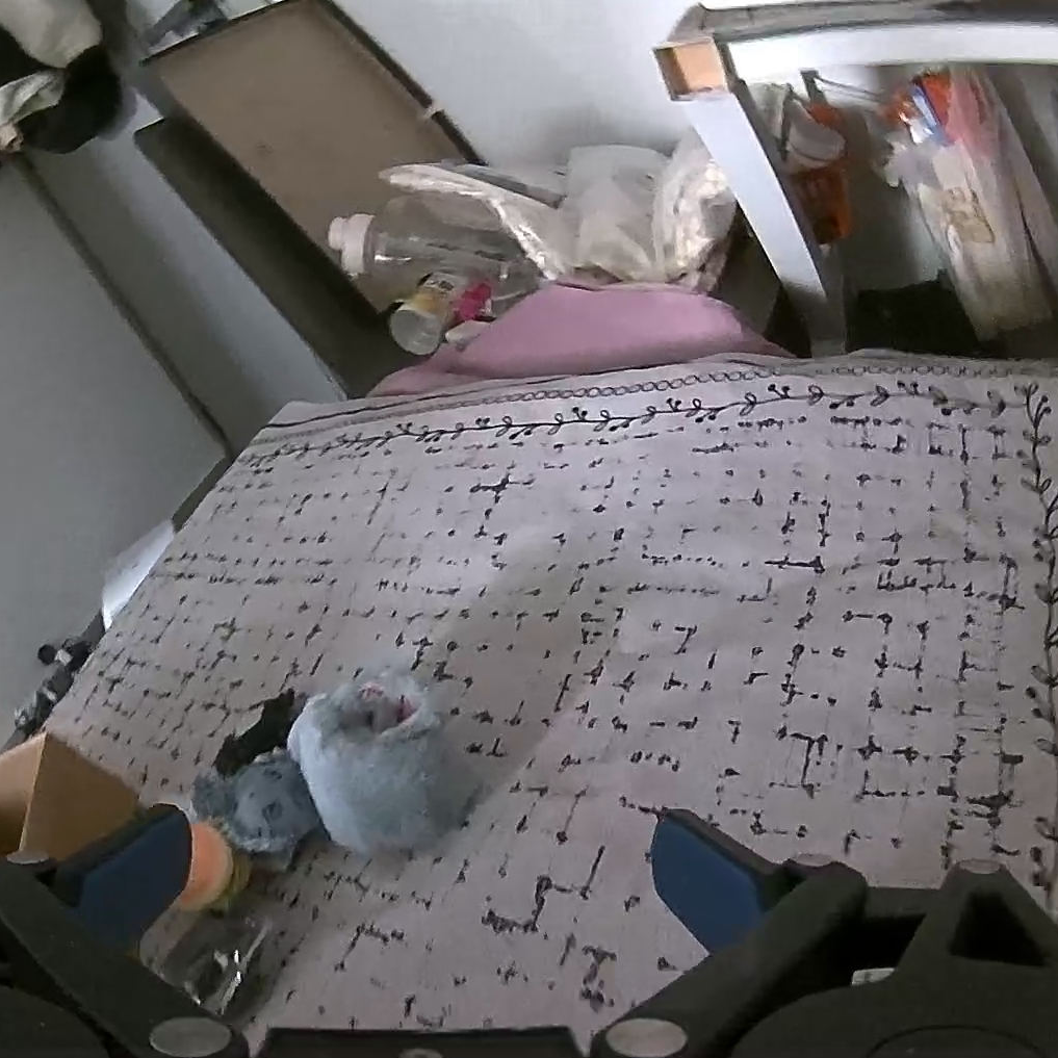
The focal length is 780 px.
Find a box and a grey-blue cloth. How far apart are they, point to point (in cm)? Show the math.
Box: pixel (36, 798), depth ≈ 38.9 cm
Grey-blue cloth: pixel (372, 751), depth ≈ 33.7 cm
Difference in the image plane ≈ 19.8 cm
Depth difference = 38.9 - 33.7 = 5.2 cm
Straight-line distance = √(difference in the image plane² + depth difference²) = √(19.8² + 5.2²) = 20.5 cm
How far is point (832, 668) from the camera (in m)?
0.308
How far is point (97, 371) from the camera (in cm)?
151.1
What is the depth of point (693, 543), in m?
0.398
